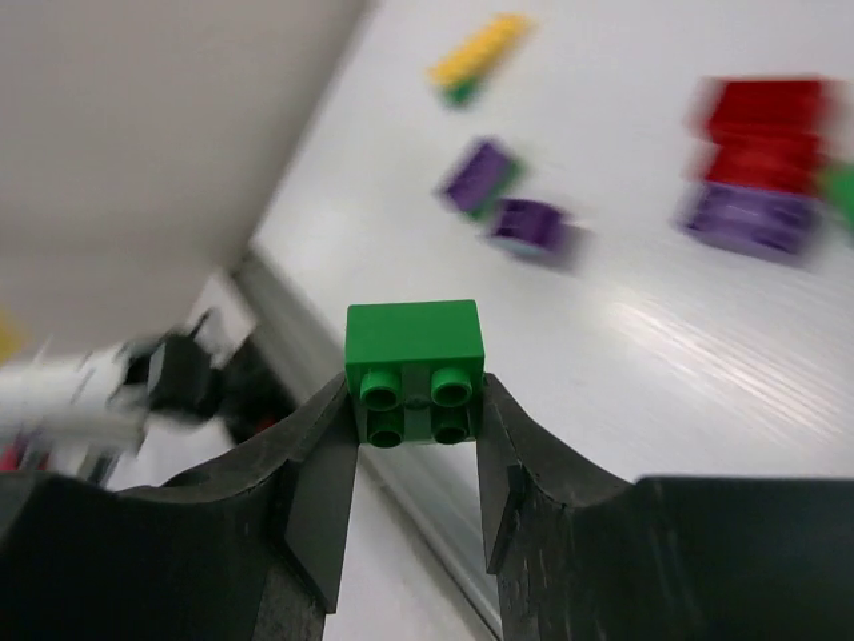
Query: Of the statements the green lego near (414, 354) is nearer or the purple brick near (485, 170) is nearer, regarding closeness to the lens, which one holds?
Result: The green lego is nearer
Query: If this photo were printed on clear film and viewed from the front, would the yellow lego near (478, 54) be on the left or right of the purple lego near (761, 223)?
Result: Left
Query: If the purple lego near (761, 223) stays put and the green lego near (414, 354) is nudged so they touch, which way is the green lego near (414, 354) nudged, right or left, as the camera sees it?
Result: Right
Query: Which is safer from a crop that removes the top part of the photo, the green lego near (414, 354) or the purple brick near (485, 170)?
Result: The green lego
